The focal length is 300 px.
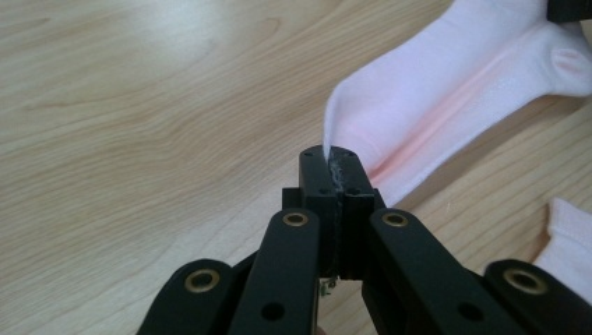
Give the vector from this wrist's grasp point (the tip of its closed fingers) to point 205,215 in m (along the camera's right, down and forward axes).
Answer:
(-0.048, 0.014, 0.014)

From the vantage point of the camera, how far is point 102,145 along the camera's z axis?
0.137 meters

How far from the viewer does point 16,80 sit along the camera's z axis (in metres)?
0.148

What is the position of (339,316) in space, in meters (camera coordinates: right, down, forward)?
(0.017, 0.057, 0.114)

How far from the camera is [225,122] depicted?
14.8 cm

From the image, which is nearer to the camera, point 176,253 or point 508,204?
point 176,253

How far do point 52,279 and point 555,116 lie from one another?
0.253 metres

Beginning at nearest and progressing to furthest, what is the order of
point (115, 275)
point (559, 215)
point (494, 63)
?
point (115, 275), point (559, 215), point (494, 63)

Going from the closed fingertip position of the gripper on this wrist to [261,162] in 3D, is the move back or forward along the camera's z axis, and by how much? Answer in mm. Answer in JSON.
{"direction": "forward", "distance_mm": 27}

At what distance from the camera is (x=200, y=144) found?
5.56 inches

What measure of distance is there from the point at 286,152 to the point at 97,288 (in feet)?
0.304

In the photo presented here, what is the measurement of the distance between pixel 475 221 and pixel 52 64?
22.1cm

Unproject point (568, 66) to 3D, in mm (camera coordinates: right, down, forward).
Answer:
(152, -56, 167)

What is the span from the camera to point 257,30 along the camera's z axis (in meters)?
0.178

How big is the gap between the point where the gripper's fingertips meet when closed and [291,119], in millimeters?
51

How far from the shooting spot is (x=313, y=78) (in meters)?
0.165

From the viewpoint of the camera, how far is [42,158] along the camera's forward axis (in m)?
0.132

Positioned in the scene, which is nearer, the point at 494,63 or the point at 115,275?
the point at 115,275

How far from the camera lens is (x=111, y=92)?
150 millimetres

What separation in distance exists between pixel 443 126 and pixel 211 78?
120 mm

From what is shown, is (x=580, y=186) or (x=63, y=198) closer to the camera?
(x=63, y=198)

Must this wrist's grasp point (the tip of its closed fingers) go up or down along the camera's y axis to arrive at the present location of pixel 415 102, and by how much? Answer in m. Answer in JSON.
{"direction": "up", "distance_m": 0.039}

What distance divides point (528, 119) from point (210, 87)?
174 millimetres

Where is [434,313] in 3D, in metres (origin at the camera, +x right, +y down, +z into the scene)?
(0.022, 0.023, 0.048)

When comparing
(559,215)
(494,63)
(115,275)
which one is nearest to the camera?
(115,275)

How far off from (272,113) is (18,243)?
117 millimetres

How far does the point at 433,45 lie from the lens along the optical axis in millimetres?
173
